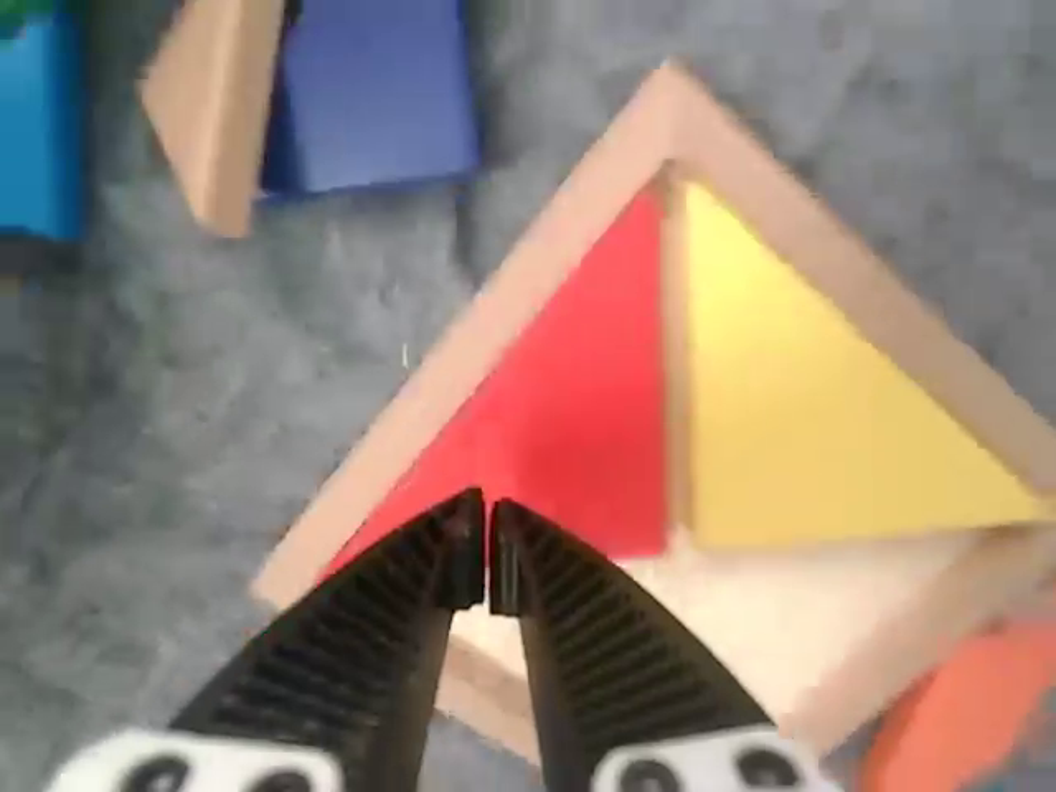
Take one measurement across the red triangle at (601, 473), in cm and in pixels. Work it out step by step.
Real size ≈ 4.4 cm
Endpoints: (486, 378), (665, 526)
Apparent size = sqrt((665 - 486)^2 + (526 - 378)^2) = 232 px
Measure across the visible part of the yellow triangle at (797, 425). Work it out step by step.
Real size ≈ 4.6 cm
Endpoints: (696, 533), (872, 345)
Apparent size = sqrt((872 - 696)^2 + (533 - 345)^2) = 258 px
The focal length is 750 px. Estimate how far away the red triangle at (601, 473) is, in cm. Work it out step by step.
Depth = focal length * real size / apparent size = 750 * 4.4 / 232 = 14.2 cm
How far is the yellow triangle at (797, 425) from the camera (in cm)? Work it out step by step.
Depth = focal length * real size / apparent size = 750 * 4.6 / 258 = 13.4 cm
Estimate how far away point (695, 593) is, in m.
0.152
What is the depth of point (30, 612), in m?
0.148
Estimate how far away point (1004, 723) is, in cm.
15.5
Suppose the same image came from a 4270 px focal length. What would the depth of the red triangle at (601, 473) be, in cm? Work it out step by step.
Depth = focal length * real size / apparent size = 4270 * 4.4 / 232 = 81.0 cm
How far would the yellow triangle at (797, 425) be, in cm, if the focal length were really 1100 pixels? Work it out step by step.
Depth = focal length * real size / apparent size = 1100 * 4.6 / 258 = 19.6 cm
